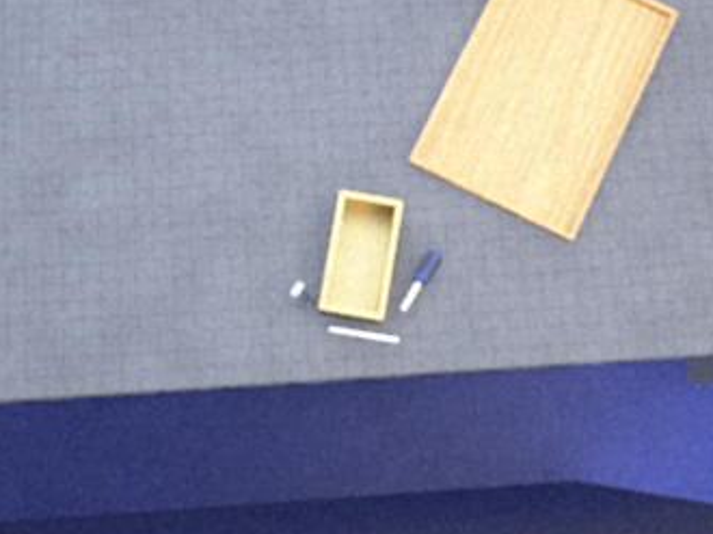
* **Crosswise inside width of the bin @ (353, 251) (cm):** 5.7 cm
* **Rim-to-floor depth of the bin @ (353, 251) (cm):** 5.1 cm
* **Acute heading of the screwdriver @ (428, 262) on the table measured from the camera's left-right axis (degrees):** 60°
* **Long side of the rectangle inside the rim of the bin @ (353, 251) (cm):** 12.0 cm
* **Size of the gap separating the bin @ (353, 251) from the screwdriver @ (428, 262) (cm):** 1.9 cm
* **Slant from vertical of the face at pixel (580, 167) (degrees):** 90°
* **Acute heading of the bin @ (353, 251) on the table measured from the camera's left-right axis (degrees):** 80°
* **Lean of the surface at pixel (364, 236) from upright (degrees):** 90°
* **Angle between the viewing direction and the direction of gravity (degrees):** 11°
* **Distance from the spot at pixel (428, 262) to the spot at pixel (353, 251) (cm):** 8.6 cm
